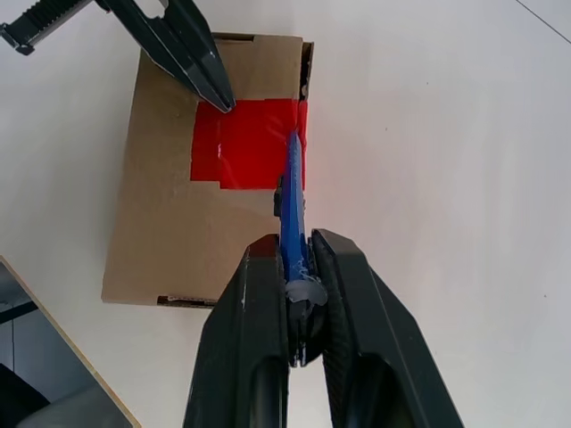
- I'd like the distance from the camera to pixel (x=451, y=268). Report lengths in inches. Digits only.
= 8.6
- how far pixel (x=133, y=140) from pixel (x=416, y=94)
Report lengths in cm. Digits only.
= 18.5
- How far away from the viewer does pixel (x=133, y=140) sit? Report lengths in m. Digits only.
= 0.170
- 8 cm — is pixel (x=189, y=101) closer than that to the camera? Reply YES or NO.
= NO
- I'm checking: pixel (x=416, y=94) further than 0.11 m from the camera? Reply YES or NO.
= YES
